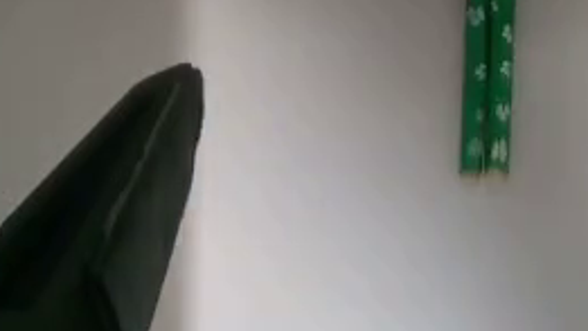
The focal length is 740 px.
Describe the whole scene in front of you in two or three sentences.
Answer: Two green sticks with a pale floral or leaf-like pattern lie side by side at the upper right, running out of the top of the view. A dark, pointed gripper finger reaches in from the lower left. The background is a plain, pale greyish-white surface with nothing else on it.
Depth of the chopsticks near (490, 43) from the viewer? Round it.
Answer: 22 cm
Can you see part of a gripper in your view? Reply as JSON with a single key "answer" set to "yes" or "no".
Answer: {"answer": "yes"}
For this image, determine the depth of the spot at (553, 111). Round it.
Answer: 22 cm
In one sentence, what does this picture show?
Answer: It shows a dark gripper finger on the left and a pair of green patterned sticks at the upper right, against a plain pale surface.
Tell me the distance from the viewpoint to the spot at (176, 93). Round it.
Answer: 12 cm
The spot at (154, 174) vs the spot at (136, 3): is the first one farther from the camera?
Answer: no
